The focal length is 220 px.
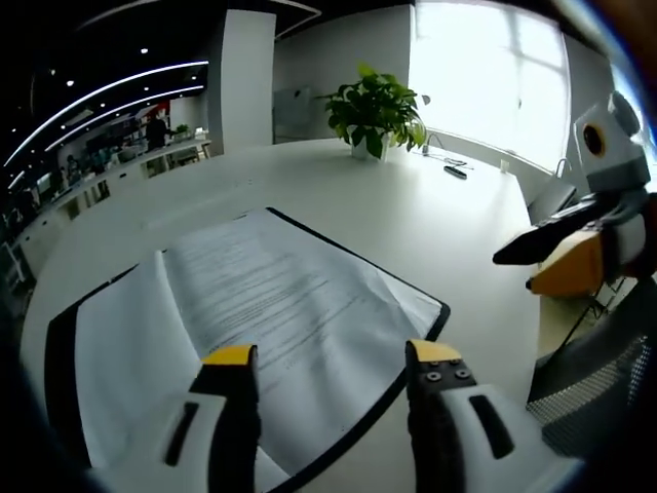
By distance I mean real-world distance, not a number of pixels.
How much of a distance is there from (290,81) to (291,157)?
3.154m

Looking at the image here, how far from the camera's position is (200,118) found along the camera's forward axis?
466.6cm

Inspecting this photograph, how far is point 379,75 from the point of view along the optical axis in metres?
0.615

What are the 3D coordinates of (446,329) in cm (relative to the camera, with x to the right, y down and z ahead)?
(10.6, 7.6, 17.0)

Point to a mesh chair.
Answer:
(606,390)

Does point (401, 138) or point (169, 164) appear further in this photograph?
point (169, 164)

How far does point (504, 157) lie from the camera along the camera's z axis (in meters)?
1.459

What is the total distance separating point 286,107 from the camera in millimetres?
2863

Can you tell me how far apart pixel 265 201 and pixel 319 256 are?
210mm

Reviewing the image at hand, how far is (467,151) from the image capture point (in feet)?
5.601

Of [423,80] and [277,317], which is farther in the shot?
[423,80]

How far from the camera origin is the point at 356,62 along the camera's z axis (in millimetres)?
2012

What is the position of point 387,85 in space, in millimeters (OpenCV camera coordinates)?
(196, -561, 583)

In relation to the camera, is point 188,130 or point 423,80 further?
point 188,130

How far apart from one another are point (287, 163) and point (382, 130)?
0.325 m

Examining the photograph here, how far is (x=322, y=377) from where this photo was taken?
12.7 cm

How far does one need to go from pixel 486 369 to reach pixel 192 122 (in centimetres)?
710.8

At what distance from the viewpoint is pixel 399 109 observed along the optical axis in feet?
1.936
